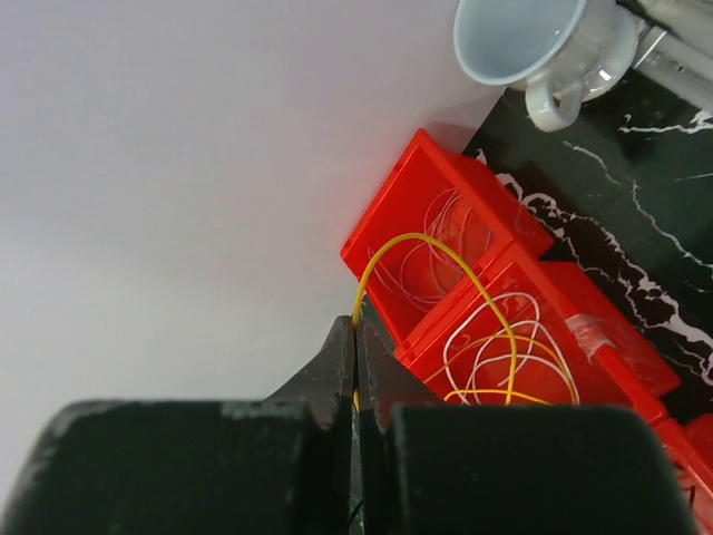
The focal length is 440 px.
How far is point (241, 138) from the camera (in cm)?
28.4
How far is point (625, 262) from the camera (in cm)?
29.1
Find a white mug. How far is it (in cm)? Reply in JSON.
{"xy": [563, 50], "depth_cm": 23.3}
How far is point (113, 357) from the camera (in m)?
0.385
